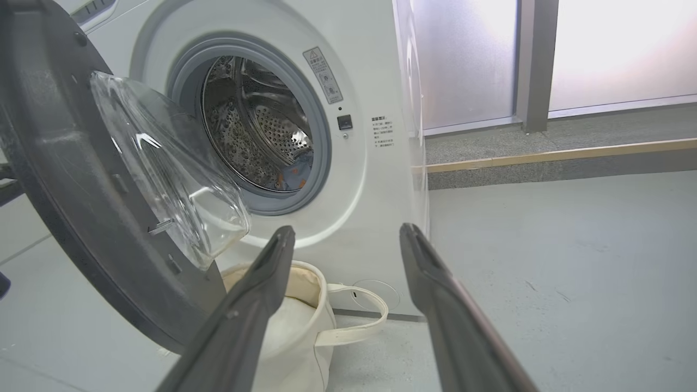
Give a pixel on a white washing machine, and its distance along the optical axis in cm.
[361, 180], 48 centimetres
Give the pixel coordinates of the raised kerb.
[544, 158]
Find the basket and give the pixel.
[299, 349]
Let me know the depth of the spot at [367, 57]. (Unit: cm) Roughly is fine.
37
